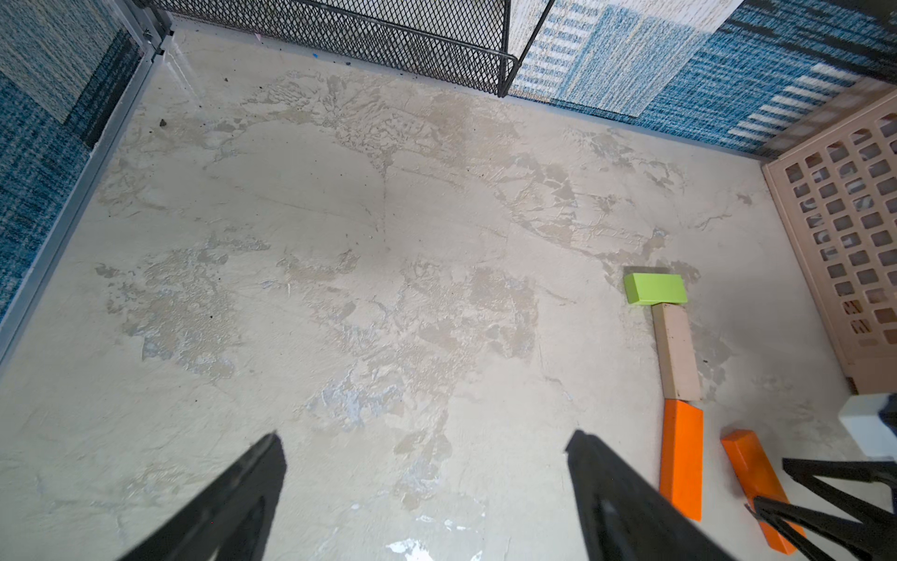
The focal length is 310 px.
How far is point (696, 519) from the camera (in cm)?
27.5
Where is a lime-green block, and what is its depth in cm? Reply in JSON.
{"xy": [652, 289], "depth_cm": 33.1}
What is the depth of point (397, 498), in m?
0.245
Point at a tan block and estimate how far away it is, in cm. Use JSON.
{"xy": [680, 380], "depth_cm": 30.9}
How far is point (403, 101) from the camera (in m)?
0.367
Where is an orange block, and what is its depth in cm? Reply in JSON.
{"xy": [683, 417], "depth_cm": 29.7}
